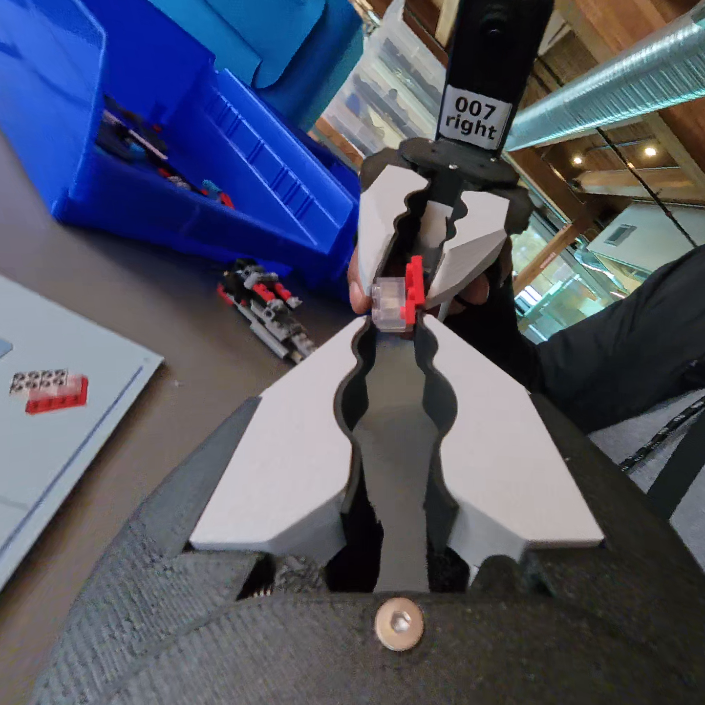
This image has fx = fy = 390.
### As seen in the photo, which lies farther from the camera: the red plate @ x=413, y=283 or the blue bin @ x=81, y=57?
the blue bin

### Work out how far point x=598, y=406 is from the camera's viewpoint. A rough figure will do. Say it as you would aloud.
three hundred fifty millimetres

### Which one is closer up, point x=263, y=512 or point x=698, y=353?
point x=263, y=512

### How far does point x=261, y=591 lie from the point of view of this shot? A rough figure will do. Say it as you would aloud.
sixty-three millimetres

